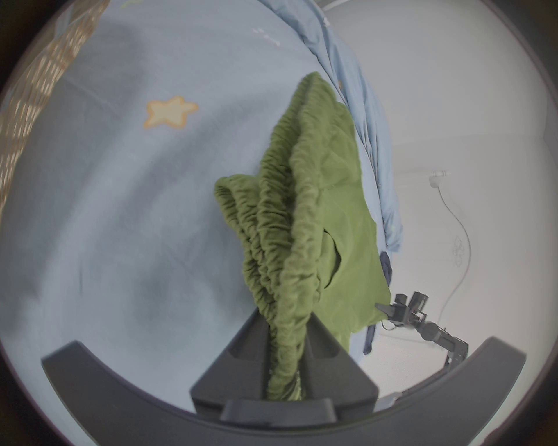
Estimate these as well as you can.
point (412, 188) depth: 108.0 cm
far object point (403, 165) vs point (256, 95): Point (403, 165)
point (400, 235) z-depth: 69.9 cm
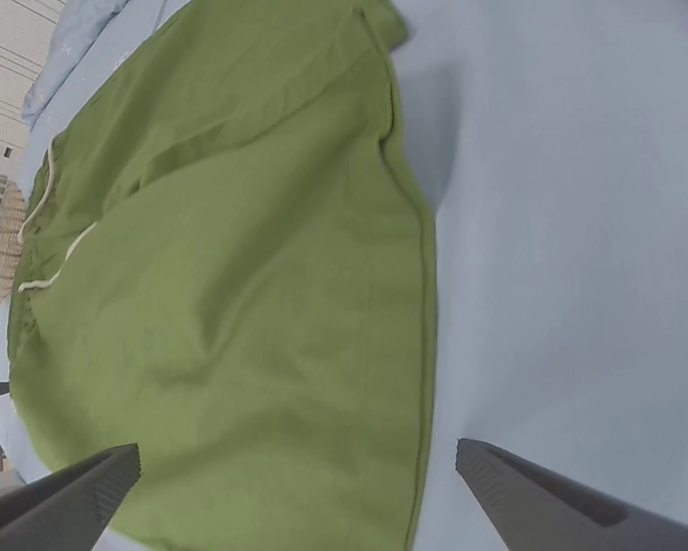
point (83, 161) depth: 27.2 cm
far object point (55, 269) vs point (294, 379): Point (55, 269)
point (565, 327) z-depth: 9.5 cm
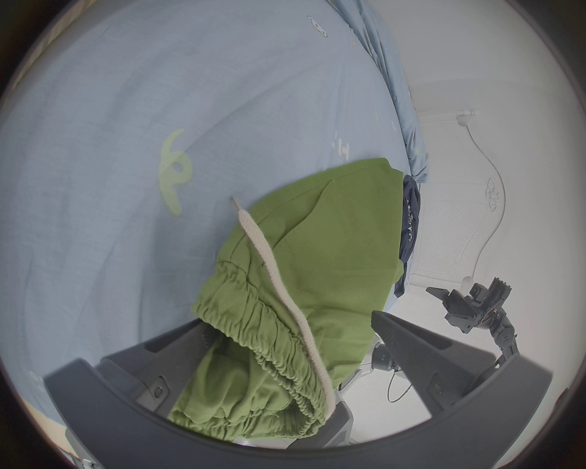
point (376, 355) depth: 36.3 cm
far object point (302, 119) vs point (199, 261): Point (302, 119)
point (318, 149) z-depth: 17.9 cm
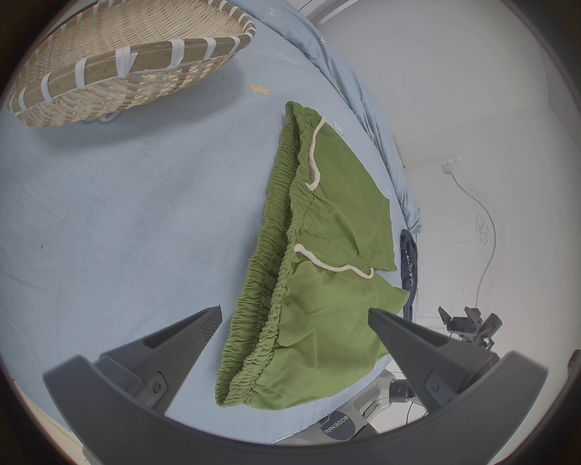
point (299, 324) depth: 14.7 cm
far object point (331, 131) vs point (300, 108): Point (331, 131)
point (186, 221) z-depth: 11.1 cm
